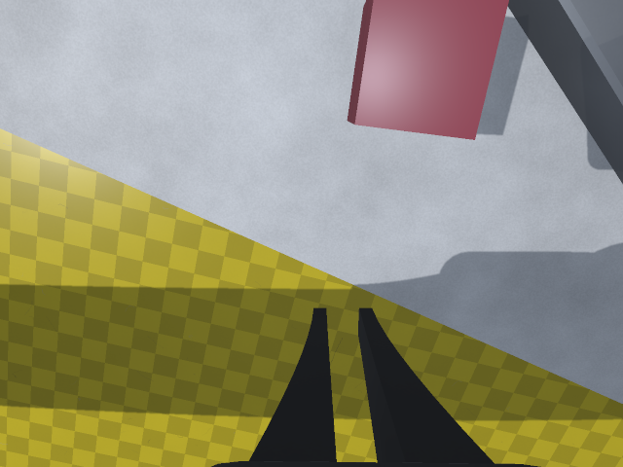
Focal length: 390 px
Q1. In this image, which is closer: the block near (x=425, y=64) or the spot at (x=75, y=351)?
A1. block near (x=425, y=64)

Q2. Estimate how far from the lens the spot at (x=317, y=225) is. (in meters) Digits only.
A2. 0.166

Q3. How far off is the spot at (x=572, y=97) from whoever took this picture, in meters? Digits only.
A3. 0.145

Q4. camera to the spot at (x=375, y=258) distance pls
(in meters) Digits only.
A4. 0.170

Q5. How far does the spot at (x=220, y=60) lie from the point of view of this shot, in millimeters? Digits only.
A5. 147

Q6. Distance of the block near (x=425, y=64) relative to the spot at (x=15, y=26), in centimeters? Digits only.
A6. 14.7

